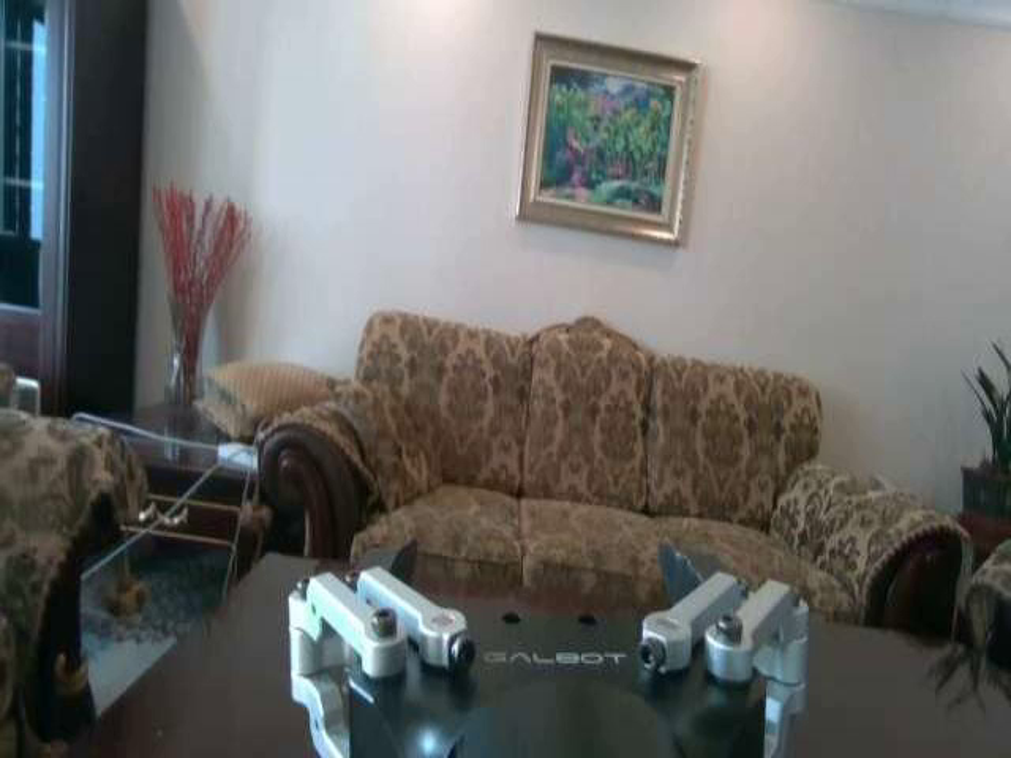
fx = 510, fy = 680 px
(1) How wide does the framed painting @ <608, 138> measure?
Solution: 0.77m
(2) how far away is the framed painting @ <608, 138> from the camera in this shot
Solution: 2.38m
